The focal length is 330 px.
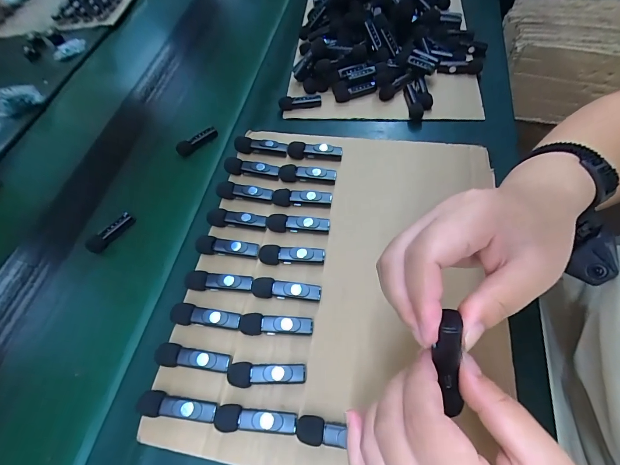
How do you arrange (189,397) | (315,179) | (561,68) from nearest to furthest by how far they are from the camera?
(189,397), (315,179), (561,68)

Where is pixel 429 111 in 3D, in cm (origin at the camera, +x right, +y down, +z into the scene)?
(17.2, -17.4, 47.0)

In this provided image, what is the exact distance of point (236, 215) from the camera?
350 mm

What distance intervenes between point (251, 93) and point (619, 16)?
0.707m

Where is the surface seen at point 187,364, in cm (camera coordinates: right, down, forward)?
(-10.5, 11.3, 28.0)

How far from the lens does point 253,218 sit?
34.9cm

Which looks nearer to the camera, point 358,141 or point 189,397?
point 189,397

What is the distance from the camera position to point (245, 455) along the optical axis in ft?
0.836

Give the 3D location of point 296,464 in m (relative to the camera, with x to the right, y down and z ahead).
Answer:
(-0.010, 0.177, 0.249)

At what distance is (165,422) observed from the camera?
0.863 ft

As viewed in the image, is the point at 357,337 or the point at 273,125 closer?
the point at 357,337

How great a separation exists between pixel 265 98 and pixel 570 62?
52.4 cm

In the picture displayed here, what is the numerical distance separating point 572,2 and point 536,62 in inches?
7.17

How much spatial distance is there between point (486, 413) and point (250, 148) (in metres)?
0.345

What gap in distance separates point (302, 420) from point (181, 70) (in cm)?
139.9

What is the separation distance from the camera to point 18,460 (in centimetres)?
34.3

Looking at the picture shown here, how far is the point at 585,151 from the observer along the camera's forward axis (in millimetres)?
232

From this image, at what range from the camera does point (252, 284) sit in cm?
31.3

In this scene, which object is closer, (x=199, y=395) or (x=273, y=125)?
(x=199, y=395)

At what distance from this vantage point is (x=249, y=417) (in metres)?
0.256

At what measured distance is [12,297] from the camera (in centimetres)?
41.4

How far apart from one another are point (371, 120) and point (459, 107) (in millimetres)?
127

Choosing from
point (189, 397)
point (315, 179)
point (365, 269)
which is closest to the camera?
point (189, 397)
